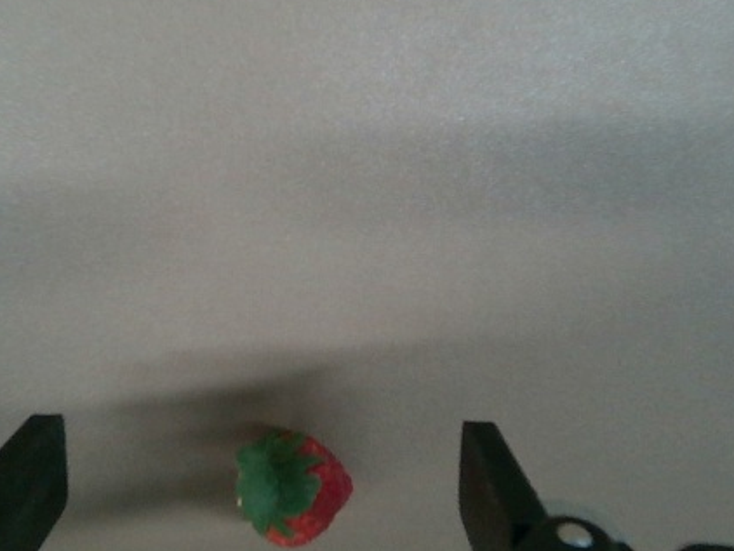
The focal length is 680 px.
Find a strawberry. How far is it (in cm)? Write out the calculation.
Position in the image: (294, 484)
Edges: (255, 443), (324, 530)
Span in the image = √((324 - 255)² + (530 - 443)²) = 111 px
Real span ≈ 3.1 cm
Distance = focal length · real span / span in the image = 680 · 3.1 / 111 = 19.0 cm
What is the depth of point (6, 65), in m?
0.190
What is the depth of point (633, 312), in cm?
21.7
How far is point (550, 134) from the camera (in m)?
0.210
